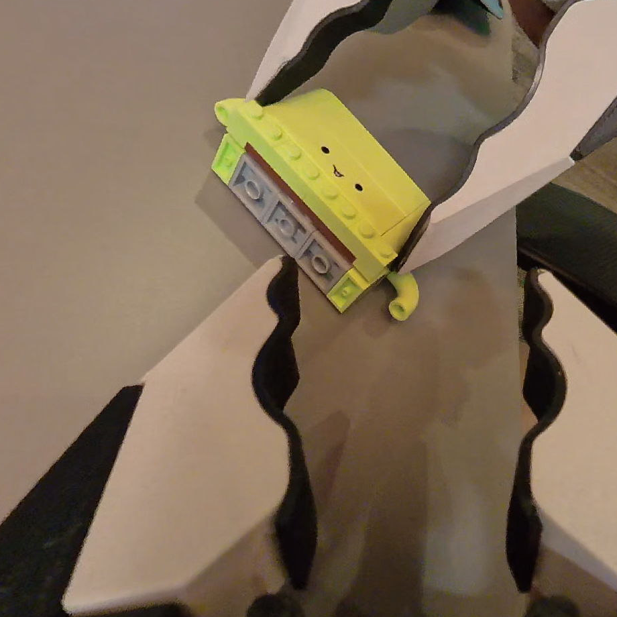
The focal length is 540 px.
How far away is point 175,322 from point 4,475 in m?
0.052

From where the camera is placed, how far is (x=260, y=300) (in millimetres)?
118

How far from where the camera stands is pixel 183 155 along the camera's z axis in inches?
7.52

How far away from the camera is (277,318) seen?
0.113 metres

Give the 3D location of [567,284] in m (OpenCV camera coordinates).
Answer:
(0.158, -0.015, 0.302)

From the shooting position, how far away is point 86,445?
89 millimetres

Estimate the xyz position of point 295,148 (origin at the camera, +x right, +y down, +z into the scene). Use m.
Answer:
(-0.002, -0.047, 0.166)

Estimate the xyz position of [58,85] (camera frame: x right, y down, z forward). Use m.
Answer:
(-0.071, -0.067, 0.184)

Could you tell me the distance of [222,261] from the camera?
0.582 feet

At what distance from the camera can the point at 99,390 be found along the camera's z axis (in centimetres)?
14.6

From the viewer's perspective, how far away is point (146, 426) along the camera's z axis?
91mm

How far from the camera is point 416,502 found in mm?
163

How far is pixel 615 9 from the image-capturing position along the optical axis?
5.05 inches

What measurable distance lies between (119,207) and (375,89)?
0.139m
